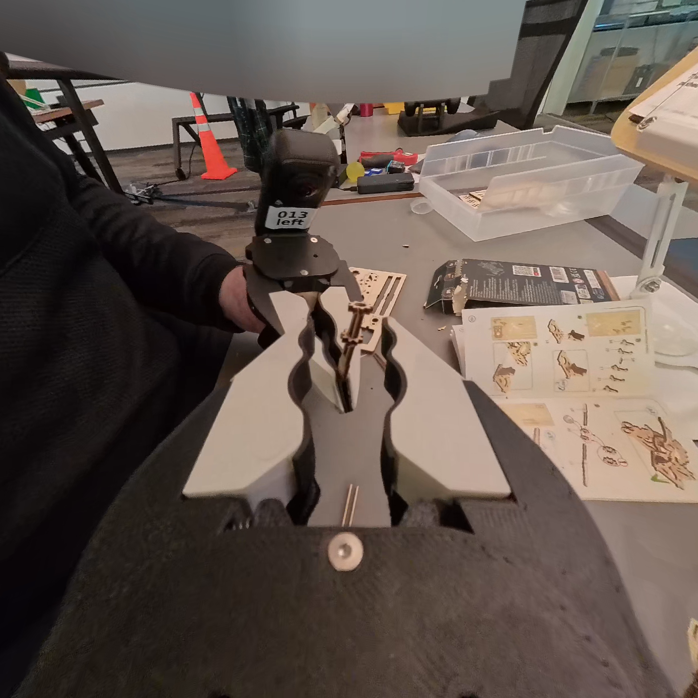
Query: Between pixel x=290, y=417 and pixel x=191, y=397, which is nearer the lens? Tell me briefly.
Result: Pixel x=290, y=417 sits closer.
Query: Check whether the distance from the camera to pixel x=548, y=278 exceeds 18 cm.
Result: Yep.
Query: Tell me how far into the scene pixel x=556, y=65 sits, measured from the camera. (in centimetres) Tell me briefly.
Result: 112.5 cm or so.
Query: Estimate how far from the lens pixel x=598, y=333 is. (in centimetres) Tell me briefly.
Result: 27.3 cm from the camera.
